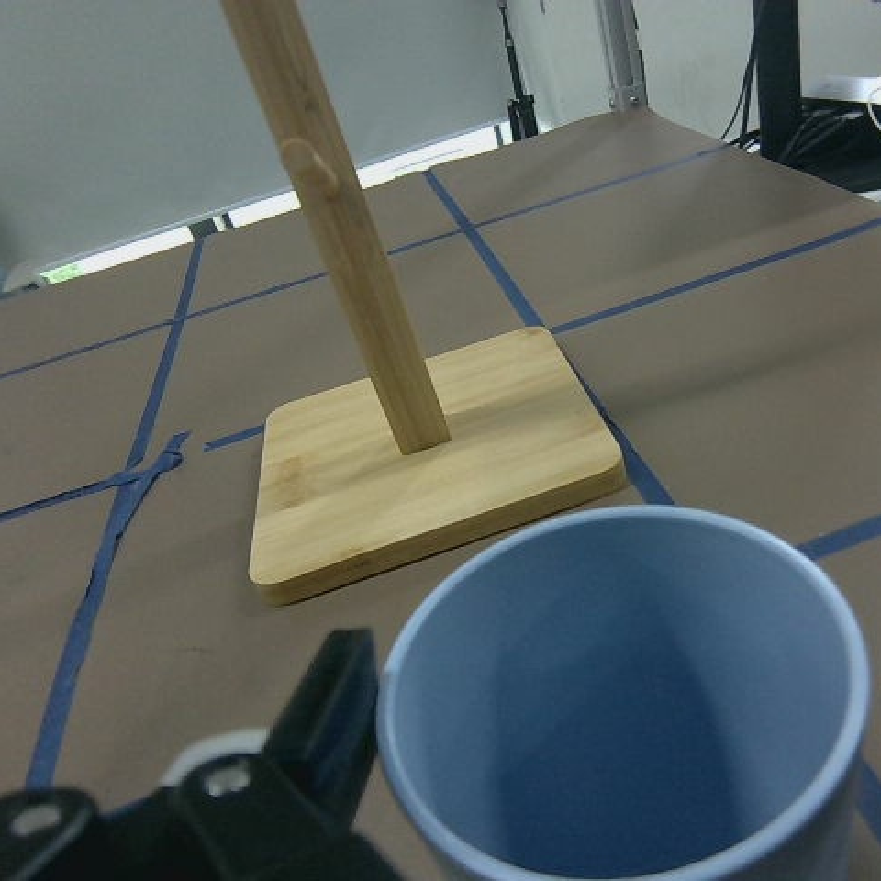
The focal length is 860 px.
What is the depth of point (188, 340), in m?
0.628
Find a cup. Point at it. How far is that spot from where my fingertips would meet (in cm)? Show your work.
Where the fingertips would meet: at (630, 646), depth: about 15.9 cm
Cup: at (624, 696), depth: about 18.2 cm
Forward = object depth - fingertip depth = 18.2 - 15.9 = 2.3 cm
Right of the fingertips: about 0.0 cm
Down from the fingertips: about 1.6 cm
Straight-line distance = sqrt(forward^2 + right^2 + down^2) = sqrt(2.3^2 + 0.0^2 + 1.6^2) = 2.8 cm
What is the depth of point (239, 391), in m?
0.528
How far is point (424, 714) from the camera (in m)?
0.149
